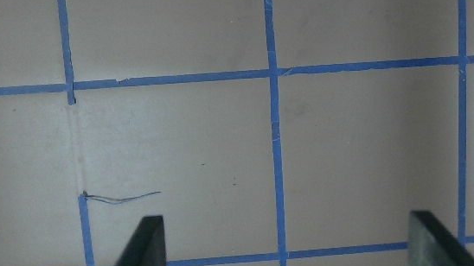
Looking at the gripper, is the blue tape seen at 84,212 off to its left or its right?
Left.
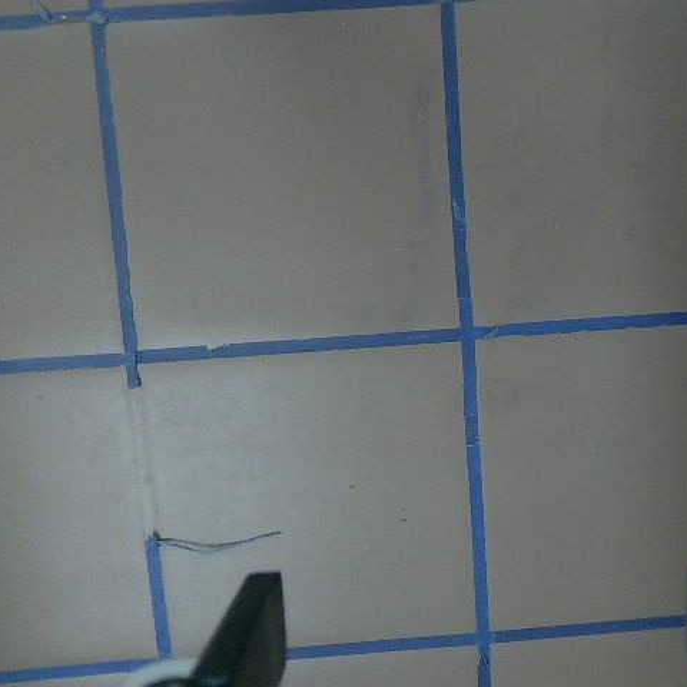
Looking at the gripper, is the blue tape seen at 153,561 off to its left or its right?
Left.
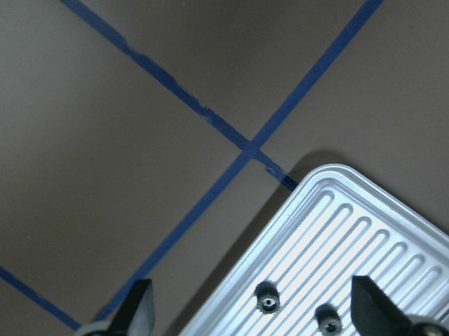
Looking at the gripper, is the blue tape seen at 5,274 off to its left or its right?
Left.
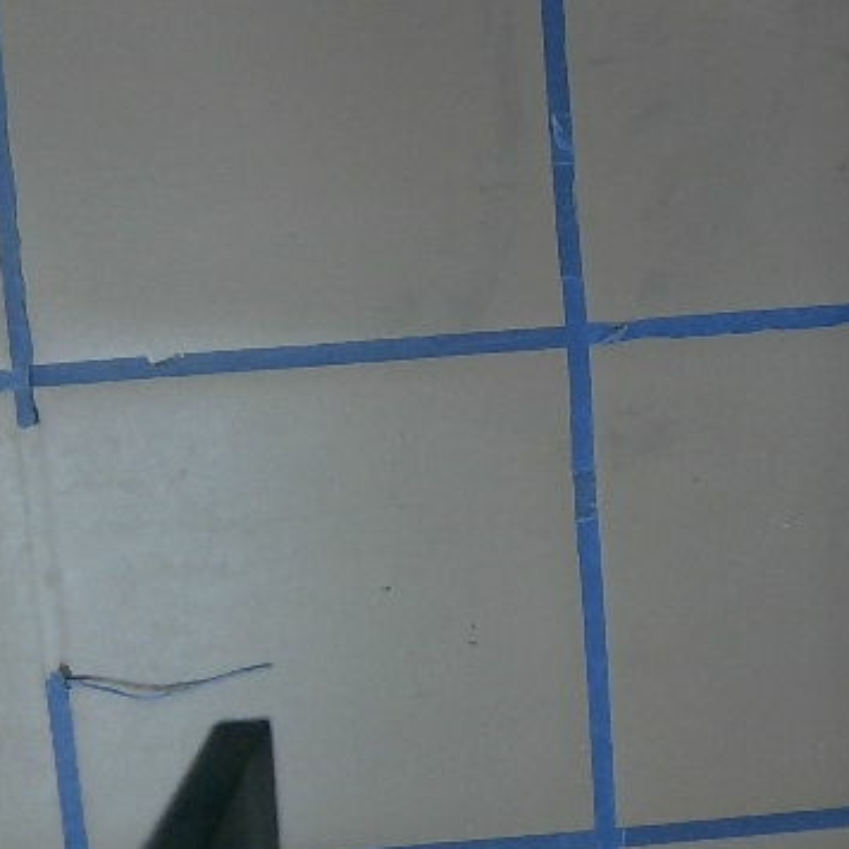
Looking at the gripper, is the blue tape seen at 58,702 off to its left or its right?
Left.
